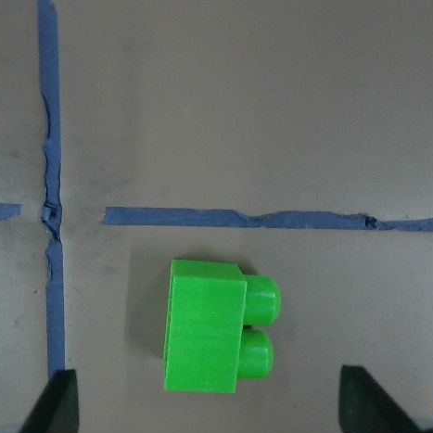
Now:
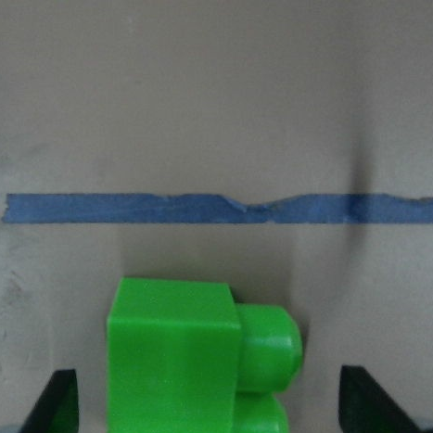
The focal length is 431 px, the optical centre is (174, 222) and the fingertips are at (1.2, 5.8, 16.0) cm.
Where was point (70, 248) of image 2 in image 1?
[141, 241]
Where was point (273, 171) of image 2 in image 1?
[264, 197]
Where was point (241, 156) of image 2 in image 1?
[246, 188]
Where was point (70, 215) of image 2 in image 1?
[143, 220]
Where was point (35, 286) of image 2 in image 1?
[118, 264]
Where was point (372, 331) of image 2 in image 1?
[323, 295]
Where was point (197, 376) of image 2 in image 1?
[221, 312]
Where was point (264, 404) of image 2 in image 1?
[259, 336]
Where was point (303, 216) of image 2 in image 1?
[282, 224]
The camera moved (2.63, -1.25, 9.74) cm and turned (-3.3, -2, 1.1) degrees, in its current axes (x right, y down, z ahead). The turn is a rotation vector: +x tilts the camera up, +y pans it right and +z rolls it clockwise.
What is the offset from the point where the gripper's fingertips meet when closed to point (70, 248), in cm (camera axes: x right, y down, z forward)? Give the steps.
In image 1: (141, 241)
Lens distortion: small
With the camera's turn undone = (141, 241) rotated by (3.3, 2, -1.1) degrees = (156, 217)
Disparity in x = 156 − 70 = 86 px
Pixels from centre = 156 − 174 = -18 px
Depth = (focal length × move right − pixels from centre × move ahead) ÷ disparity = (431 × 2.63 − (-18) × 9.74) ÷ 86 = (1133.53 − (-175.32)) ÷ 86 = 1308.85 ÷ 86 = 15.2 cm
Right of the camera = (x − centre x) × depth ÷ focal length = (70 − 174) × 15.2 ÷ 431 = -3.7 cm
Down from the camera = (y − centre y) × depth ÷ focal length = (248 − 222) × 15.2 ÷ 431 = 0.9 cm
From the fingertips = (right, down, depth) − fingertips = (-3.7, 0.9, 15.2) − (1.2, 5.8, 16.0) = (-4.9, -4.9, -0.8) cm
Between the fingers? no
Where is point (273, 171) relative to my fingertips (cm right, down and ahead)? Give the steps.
In image 1: (264, 197)
Lens distortion: small
With the camera's turn undone = (264, 197) rotated by (3.3, 2, -1.1) degrees = (280, 170)
Disparity in x = 280 − 273 = 7 px, too small to triangulate
Depth by eye ≈ 14.1 cm
Right of the camera = (x − centre x) × depth ÷ focal length = (273 − 174) × 14.1 ÷ 431 = 3.2 cm
Down from the camera = (y − centre y) × depth ÷ focal length = (171 − 222) × 14.1 ÷ 431 = -1.7 cm
From the fingertips = (right, down, depth) − fingertips = (3.2, -1.7, 14.1) − (1.2, 5.8, 16.0) = (2.0, -7.5, -1.9) cm
Between the fingers? no
